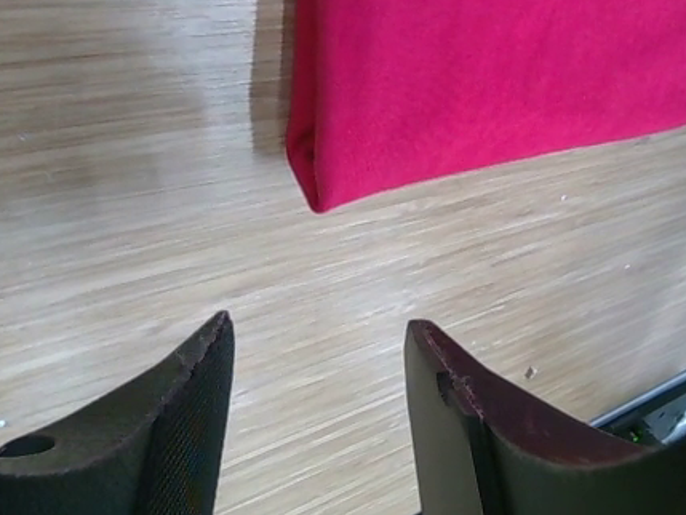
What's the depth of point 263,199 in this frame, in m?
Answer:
0.191m
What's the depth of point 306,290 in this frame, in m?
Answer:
0.225m
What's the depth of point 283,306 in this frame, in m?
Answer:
0.223m
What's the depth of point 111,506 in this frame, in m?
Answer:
0.065m
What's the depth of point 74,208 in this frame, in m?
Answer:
0.161m
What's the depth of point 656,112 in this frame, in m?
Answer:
0.249m
